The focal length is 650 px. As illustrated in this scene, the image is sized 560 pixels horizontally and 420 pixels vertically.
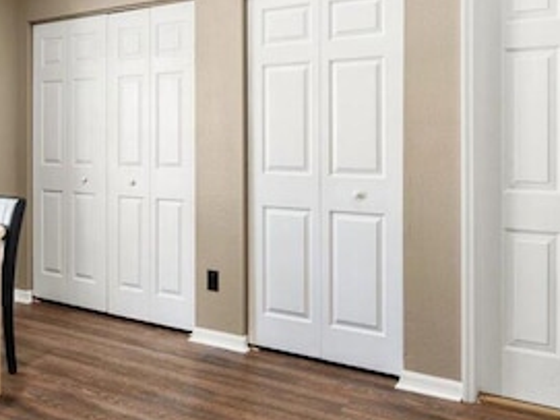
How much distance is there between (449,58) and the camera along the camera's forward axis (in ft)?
9.69

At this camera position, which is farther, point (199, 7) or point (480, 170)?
point (199, 7)

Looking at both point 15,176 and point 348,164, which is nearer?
point 348,164

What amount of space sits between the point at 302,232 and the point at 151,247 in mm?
1083

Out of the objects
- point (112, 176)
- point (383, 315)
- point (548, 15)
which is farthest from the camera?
point (112, 176)

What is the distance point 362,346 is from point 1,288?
1851mm

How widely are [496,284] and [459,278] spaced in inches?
7.0

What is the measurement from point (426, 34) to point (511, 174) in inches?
29.2

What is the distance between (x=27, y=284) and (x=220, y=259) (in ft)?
5.82

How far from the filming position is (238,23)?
351 centimetres

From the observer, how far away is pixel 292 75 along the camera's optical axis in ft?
11.4

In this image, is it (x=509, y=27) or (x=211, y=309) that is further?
(x=211, y=309)

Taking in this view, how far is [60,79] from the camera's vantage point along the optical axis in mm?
4360

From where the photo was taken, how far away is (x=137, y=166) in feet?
13.4

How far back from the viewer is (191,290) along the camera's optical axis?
3958 millimetres

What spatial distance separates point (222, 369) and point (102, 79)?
6.63 ft

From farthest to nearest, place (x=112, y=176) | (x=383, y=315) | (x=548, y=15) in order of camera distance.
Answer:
(x=112, y=176) > (x=383, y=315) > (x=548, y=15)

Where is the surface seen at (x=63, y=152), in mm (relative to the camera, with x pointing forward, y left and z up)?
(4410, 1527, 410)

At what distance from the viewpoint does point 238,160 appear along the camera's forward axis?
3621 mm

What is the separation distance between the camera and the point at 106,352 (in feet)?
11.9

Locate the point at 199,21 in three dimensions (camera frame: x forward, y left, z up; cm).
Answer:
(365, 47, 110)

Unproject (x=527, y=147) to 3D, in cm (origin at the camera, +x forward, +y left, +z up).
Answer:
(296, -109, 29)

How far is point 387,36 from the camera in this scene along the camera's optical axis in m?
3.18
